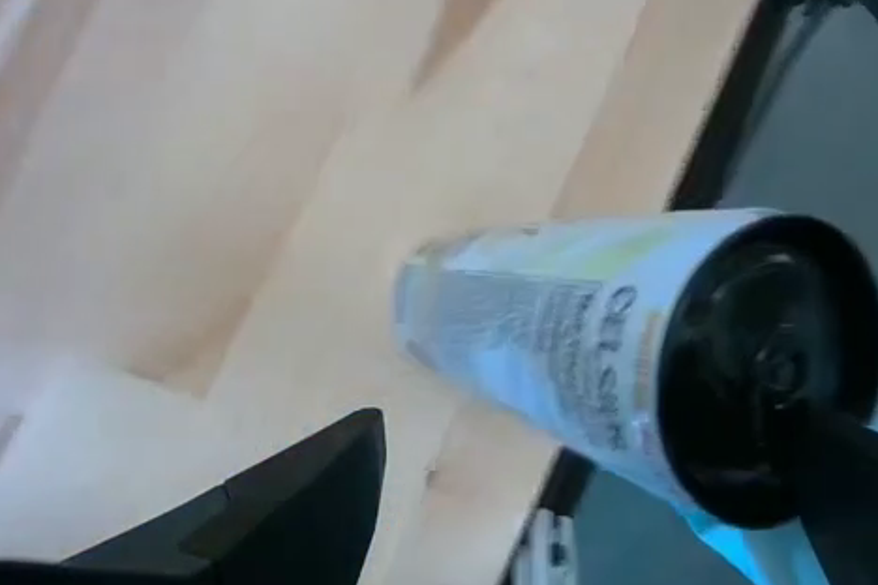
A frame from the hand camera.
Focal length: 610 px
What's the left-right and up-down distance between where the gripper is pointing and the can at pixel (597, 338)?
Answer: right: 0.1 in, up: 0.7 in
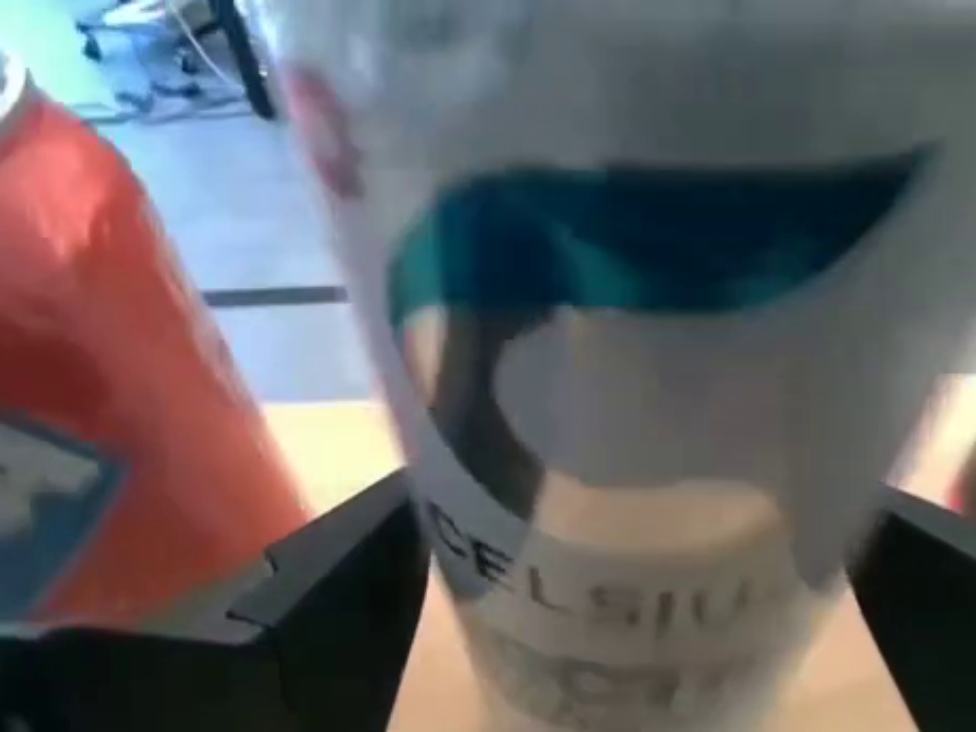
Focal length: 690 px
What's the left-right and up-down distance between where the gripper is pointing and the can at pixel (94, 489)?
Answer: left: 3.1 in, up: 0.3 in
